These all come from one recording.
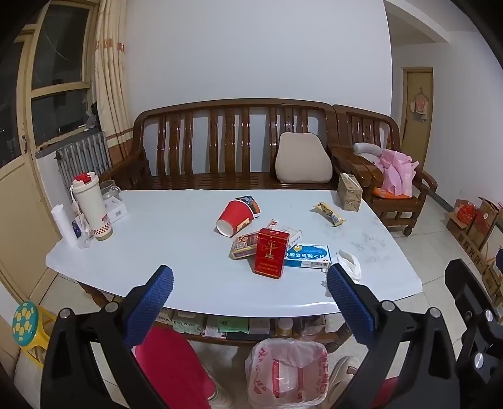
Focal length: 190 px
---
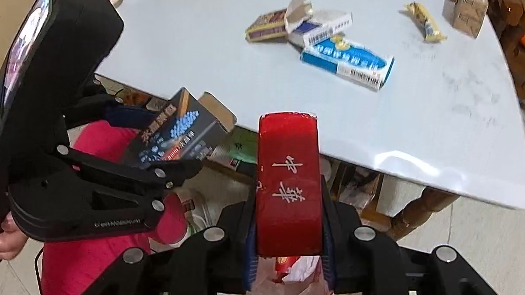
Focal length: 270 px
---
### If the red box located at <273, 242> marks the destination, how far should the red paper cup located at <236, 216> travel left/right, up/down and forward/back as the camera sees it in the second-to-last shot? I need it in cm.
right 7.5 cm; down 4.3 cm; back 13.0 cm

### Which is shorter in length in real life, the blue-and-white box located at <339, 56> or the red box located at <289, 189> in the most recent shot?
the red box

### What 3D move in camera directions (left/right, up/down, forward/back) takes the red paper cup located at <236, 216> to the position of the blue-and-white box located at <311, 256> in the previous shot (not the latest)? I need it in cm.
right 16.1 cm; down 8.0 cm; back 9.4 cm

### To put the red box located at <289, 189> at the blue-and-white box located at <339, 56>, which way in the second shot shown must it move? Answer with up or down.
up

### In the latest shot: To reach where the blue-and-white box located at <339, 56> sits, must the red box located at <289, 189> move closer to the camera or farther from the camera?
farther

